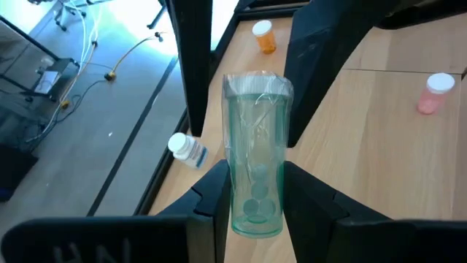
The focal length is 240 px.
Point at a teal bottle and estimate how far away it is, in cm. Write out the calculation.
Pixel: (255, 153)
Edges: (251, 237), (258, 72)
Span in pixels = √((258 - 251)² + (237 - 72)²) = 165 px
Real span ≈ 6.4 cm
Depth = focal length × real span / span in pixels = 240 × 6.4 / 165 = 9.3 cm
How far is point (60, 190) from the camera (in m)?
1.947
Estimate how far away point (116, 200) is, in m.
1.675
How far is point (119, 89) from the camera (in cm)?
231.7
